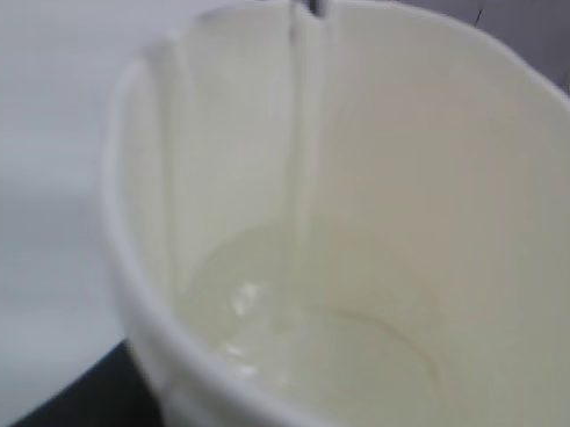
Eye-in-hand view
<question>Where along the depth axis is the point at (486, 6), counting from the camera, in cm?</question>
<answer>152.2 cm.</answer>
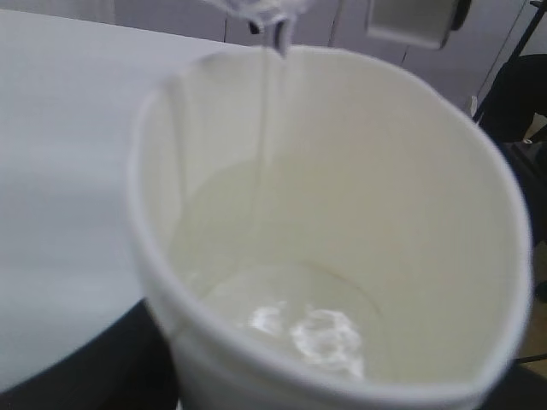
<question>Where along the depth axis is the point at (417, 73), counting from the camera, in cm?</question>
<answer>161.3 cm.</answer>
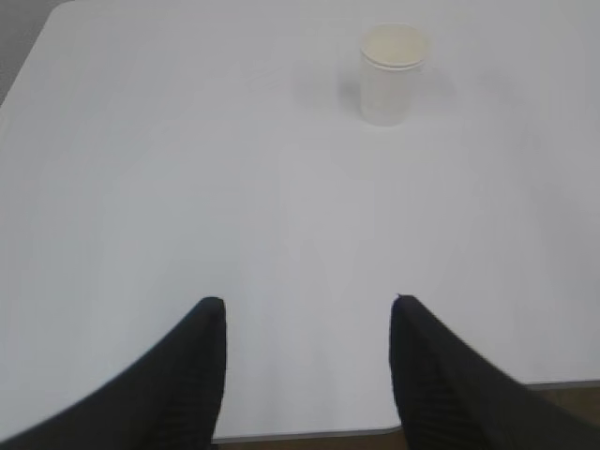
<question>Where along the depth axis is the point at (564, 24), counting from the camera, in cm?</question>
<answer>62.6 cm.</answer>
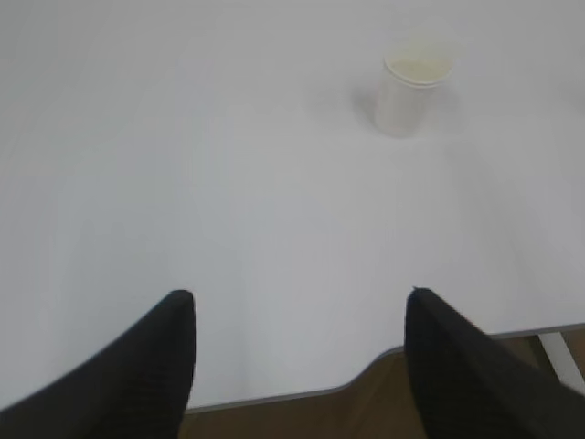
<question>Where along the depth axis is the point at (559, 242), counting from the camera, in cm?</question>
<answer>41.8 cm.</answer>
